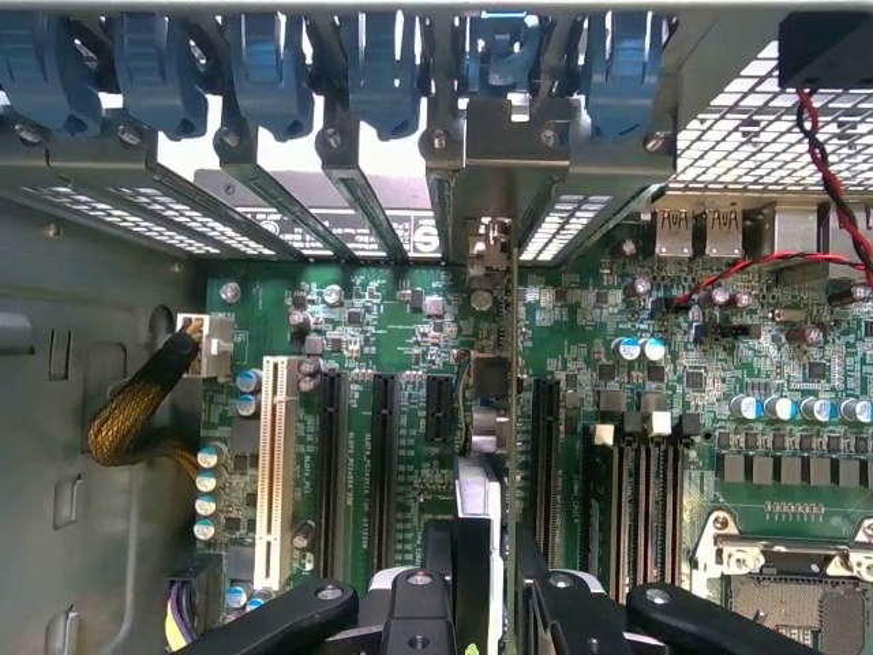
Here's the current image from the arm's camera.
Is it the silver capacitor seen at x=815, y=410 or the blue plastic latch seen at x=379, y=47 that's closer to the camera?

the blue plastic latch

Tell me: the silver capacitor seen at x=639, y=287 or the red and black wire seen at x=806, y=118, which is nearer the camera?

the red and black wire

